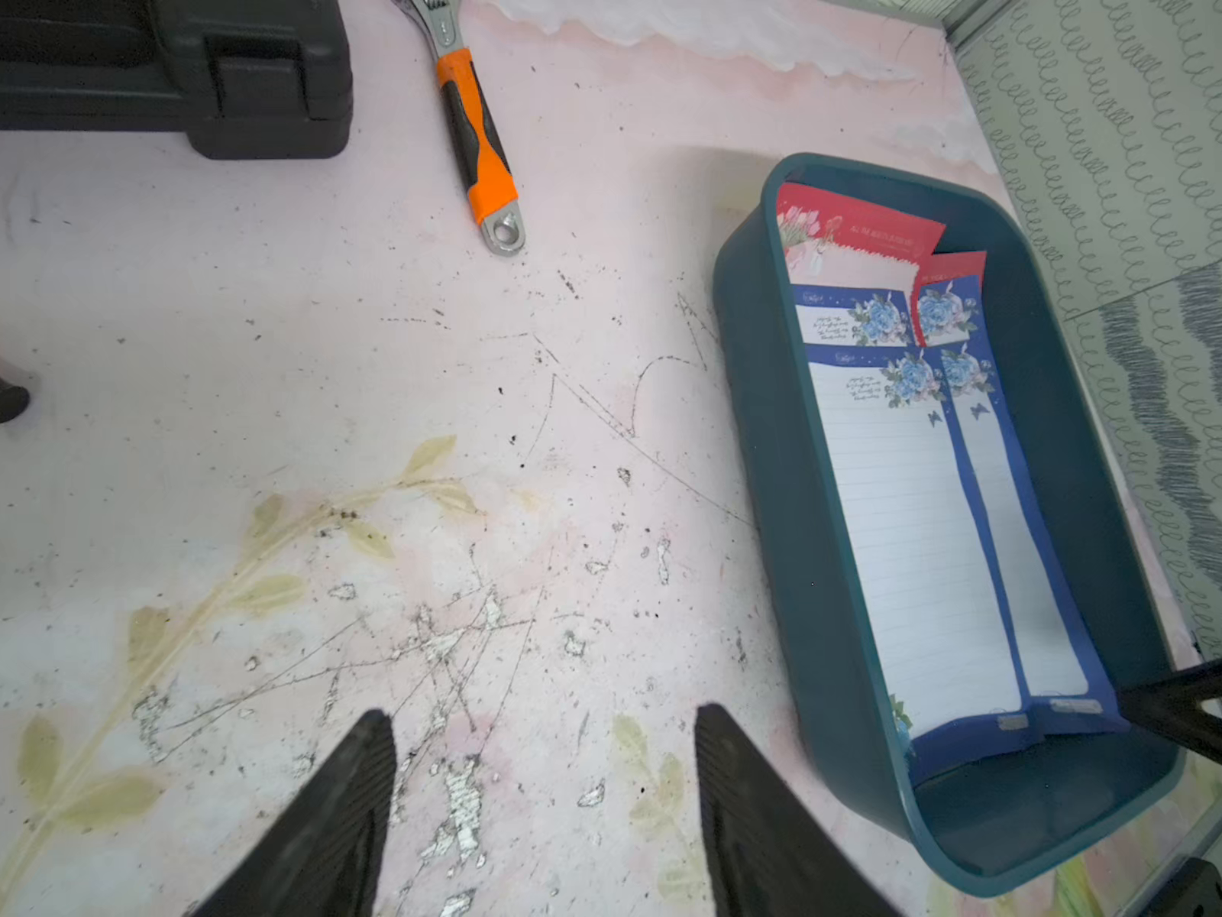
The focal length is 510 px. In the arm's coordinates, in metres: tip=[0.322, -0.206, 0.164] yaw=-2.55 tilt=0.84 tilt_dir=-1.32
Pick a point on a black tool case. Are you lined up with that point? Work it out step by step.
Black tool case: pixel (231, 71)
Where the gripper would land if it went straight down: (428, 672)
Offset right in the image: about -0.099 m
Offset up in the image: about 0.212 m
Image right, in the arm's axes = (cos(yaw), sin(yaw)) = (cos(-2.55), sin(-2.55)) = (-0.830, -0.558)
Image up, in the arm's axes = (-sin(yaw), cos(yaw)) = (0.558, -0.830)
Move = offset right * image right + offset up * image up = -0.099 * (-0.830, -0.558) + 0.212 * (0.558, -0.830) = (0.200, -0.121) m
Target = tip + move = (0.322, -0.206) + (0.200, -0.121) = (0.522, -0.327) m
Length of the move = sqrt(0.200^2 + (-0.121)^2) = 0.234 m
Lined up (within 0.02 m)? 0.234 >= 0.02, so no
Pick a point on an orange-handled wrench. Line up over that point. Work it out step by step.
Orange-handled wrench: pixel (486, 173)
Where the gripper would land if it went straight down: (428, 672)
Offset right in the image: about 0.013 m
Offset up in the image: about 0.237 m
Image right, in the arm's axes = (cos(yaw), sin(yaw)) = (cos(-2.55), sin(-2.55)) = (-0.830, -0.558)
Image up, in the arm's axes = (-sin(yaw), cos(yaw)) = (0.558, -0.830)
Move = offset right * image right + offset up * image up = 0.013 * (-0.830, -0.558) + 0.237 * (0.558, -0.830) = (0.121, -0.204) m
Target = tip + move = (0.322, -0.206) + (0.121, -0.204) = (0.443, -0.410) m
Length of the move = sqrt(0.121^2 + (-0.204)^2) = 0.237 m
Lined up to begin with (within 0.02 m)? 0.237 >= 0.02, so no
